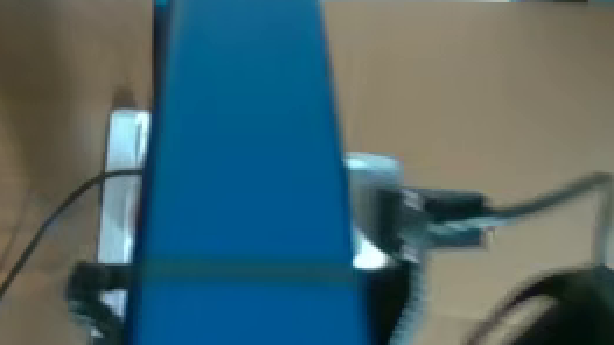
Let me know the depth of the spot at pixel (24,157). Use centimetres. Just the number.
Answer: 48.1
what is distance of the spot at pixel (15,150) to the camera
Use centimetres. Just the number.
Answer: 46.9
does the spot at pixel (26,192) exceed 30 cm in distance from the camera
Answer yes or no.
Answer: yes
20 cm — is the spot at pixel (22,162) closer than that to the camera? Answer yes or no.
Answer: no
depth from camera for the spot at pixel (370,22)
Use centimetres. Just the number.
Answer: 104.5
